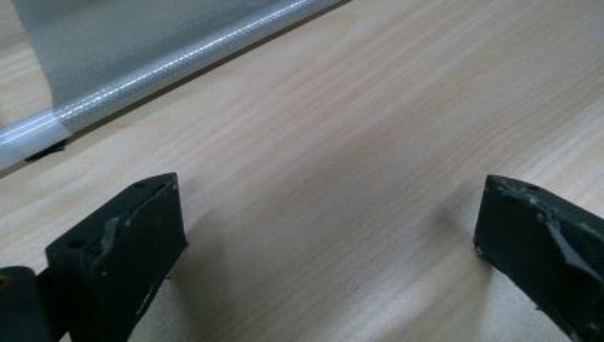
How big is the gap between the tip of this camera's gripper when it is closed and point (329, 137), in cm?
2.1

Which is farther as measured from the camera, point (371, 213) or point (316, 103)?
point (316, 103)

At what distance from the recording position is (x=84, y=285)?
0.06 meters

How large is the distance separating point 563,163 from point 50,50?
0.21 metres

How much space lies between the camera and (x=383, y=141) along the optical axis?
11.9cm

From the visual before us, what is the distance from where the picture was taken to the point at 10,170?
4.32 inches

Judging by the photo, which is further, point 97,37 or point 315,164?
point 97,37

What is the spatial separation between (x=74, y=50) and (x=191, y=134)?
6.9cm

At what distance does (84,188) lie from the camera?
0.11m

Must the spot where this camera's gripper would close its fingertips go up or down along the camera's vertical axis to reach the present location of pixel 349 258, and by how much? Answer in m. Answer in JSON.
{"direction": "down", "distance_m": 0.021}

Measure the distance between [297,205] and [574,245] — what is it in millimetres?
73

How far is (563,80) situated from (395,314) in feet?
0.41

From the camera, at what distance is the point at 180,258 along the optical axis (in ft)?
0.32

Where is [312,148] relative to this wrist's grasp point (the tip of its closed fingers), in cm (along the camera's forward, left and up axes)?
(0.4, 0.6, 1.6)

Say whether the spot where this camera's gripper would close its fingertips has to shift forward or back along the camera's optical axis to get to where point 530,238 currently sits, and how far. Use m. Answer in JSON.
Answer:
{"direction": "back", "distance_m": 0.044}

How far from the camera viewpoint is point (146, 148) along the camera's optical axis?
0.12 meters

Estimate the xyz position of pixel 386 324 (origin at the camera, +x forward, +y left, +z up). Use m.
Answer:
(0.091, -0.025, -0.045)

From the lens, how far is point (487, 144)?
4.68 inches

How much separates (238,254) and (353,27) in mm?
115

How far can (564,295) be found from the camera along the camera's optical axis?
6.3cm

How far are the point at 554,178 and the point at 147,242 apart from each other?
0.14 metres

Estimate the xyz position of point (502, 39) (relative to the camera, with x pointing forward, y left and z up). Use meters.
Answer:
(0.144, -0.094, 0.062)

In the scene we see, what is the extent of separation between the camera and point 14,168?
0.11 metres

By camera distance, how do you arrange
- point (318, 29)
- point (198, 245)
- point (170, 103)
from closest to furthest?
point (198, 245), point (170, 103), point (318, 29)

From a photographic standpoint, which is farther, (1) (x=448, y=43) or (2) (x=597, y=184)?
(1) (x=448, y=43)

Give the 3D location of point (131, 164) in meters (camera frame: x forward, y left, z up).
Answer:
(0.113, 0.063, 0.002)

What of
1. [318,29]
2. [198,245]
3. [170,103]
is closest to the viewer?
[198,245]
